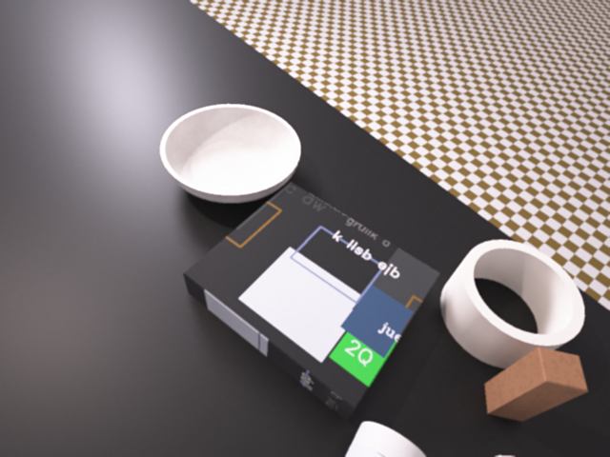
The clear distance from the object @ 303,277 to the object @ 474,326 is 12 millimeters.
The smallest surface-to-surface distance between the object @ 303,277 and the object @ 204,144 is 4 millimeters.
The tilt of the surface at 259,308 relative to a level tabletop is 0°.
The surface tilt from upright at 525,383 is 0°.
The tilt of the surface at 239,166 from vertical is 90°.
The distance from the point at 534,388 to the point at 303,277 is 168 millimeters.
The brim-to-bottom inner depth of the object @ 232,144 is 29 millimeters.
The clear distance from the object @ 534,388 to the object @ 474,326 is 16 millimeters.
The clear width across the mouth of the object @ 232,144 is 129 millimeters.
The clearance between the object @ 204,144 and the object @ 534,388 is 235 millimeters.
